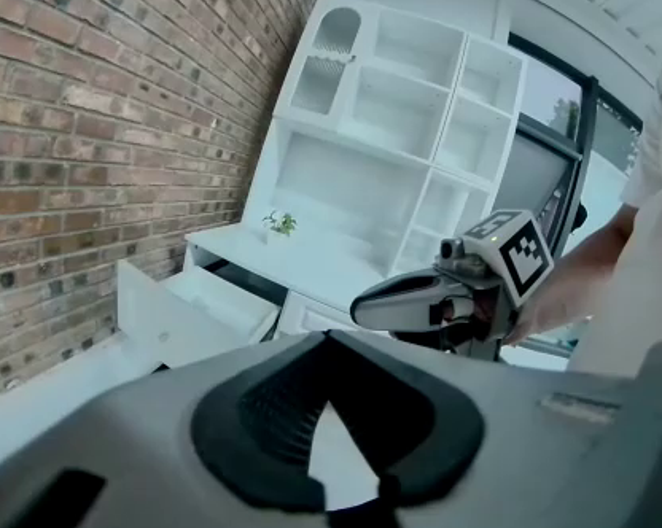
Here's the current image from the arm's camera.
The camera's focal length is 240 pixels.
(1) Please compare pixel (272, 43) and pixel (393, 53) and say which is nearer to the camera.
Solution: pixel (272, 43)
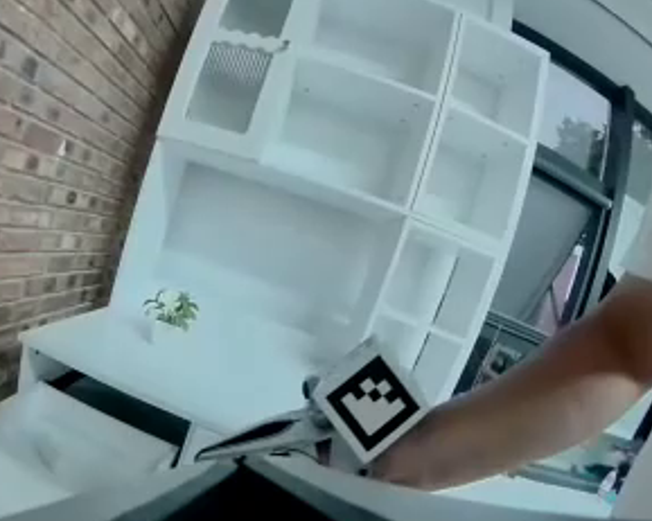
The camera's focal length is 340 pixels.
(2) Please compare pixel (296, 224) and pixel (143, 398) and say which is nearer to the camera.
Solution: pixel (143, 398)
